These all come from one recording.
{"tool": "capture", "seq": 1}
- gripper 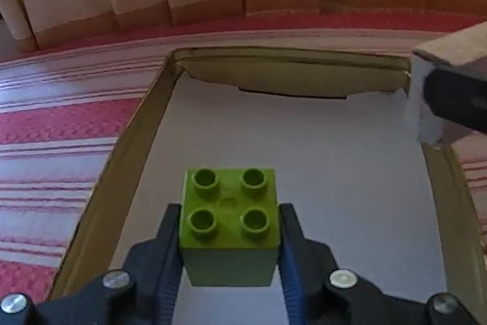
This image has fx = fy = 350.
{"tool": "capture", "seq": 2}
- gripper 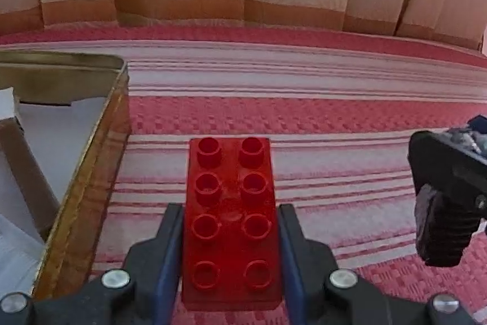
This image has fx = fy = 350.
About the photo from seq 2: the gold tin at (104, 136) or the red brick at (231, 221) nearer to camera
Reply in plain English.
The red brick is closer.
